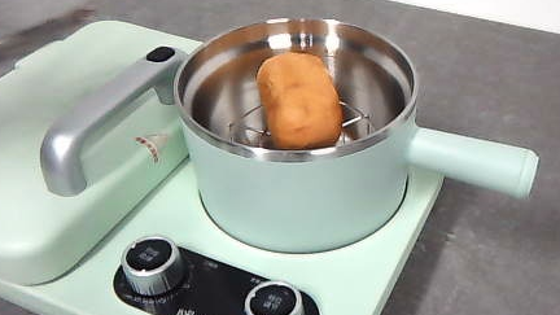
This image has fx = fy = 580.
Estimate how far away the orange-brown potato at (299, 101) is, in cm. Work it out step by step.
Physical size: about 4.8 cm
Edge pixels: (264, 110), (336, 92)
Size in pixels = sqrt((336 - 264)^2 + (110 - 92)^2) = 74 px
Depth = focal length * physical size / size in pixels = 580 * 4.8 / 74 = 37.6 cm
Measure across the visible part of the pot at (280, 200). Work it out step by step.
Physical size: about 15.4 cm
Edge pixels: (325, 19), (381, 224)
Size in pixels = sqrt((381 - 325)^2 + (224 - 19)^2) = 213 px
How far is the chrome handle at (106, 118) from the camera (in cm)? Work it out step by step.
Physical size: about 13.0 cm
Edge pixels: (44, 180), (177, 49)
Size in pixels = sqrt((177 - 44)^2 + (180 - 49)^2) = 187 px
Depth = focal length * physical size / size in pixels = 580 * 13.0 / 187 = 40.3 cm
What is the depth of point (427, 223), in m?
0.483
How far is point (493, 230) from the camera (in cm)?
48.0
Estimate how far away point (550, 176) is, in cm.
52.8
